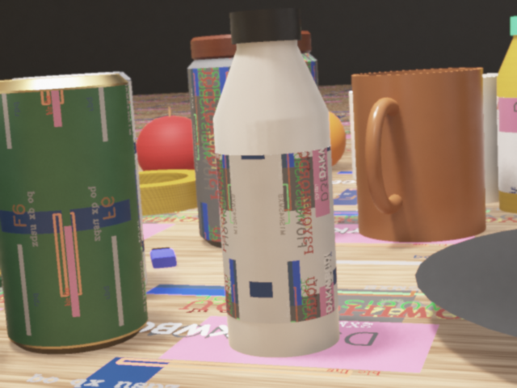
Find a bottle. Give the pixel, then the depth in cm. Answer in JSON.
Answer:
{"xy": [275, 193], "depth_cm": 36.4}

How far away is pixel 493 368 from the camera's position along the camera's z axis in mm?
348

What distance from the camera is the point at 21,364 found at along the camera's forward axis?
15.20 inches

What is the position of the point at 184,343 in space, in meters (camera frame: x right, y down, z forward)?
(-0.033, 0.068, 0.401)

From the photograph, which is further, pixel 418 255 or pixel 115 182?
pixel 418 255

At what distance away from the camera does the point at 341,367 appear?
359mm

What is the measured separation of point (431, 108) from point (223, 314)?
0.209 metres

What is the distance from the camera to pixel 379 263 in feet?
1.732

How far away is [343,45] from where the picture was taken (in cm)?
330.7

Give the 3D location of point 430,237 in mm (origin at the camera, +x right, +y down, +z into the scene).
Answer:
(112, 28, 577)

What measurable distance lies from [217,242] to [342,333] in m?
0.203

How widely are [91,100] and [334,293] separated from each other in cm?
13.4

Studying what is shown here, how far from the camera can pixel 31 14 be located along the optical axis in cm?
369.4

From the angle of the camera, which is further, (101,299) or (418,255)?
(418,255)

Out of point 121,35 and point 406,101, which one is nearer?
point 406,101

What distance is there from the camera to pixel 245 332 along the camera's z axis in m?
0.379

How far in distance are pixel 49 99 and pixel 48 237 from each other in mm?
59

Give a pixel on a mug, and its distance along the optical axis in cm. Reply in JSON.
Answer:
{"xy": [420, 154], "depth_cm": 56.9}

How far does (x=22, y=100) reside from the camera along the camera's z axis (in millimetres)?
376
